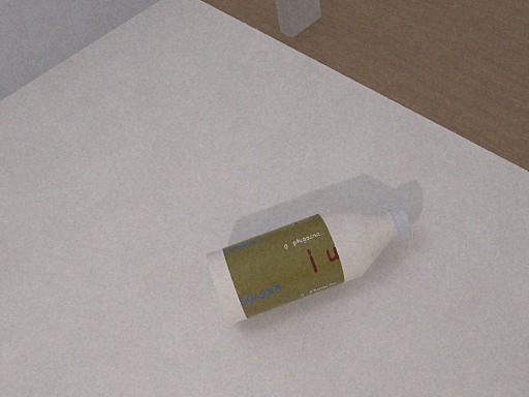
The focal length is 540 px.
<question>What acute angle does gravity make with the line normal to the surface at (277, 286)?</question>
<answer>~59°</answer>
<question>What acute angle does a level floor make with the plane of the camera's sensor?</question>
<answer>~39°</answer>
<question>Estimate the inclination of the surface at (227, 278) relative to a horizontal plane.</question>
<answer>~21°</answer>
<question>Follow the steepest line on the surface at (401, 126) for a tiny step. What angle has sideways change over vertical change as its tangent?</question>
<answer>~90°</answer>
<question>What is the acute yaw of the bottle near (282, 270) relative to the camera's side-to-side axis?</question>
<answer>~18°</answer>
